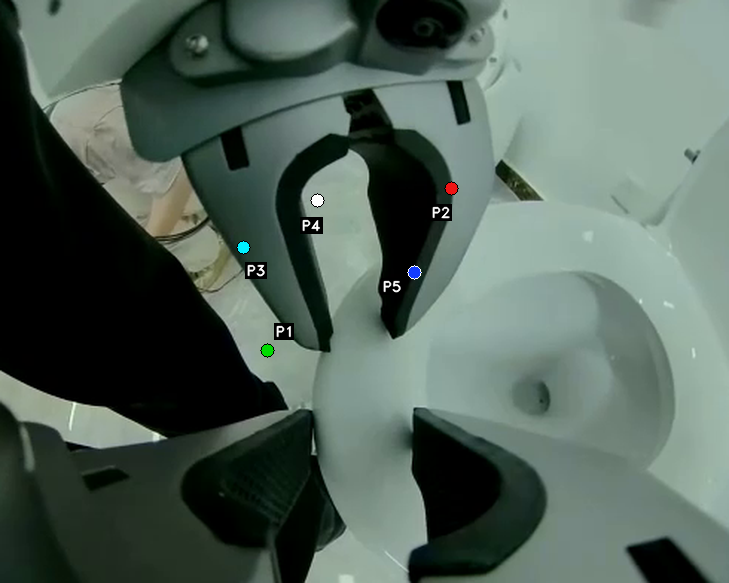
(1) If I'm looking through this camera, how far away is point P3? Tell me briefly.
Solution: 6.8 centimetres.
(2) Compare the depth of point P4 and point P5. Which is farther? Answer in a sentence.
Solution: Point P4, it's more distant.
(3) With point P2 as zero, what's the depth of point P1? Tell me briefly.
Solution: 50.8 centimetres farther.
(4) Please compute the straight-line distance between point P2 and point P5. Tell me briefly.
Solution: Close to 3.8 centimetres.
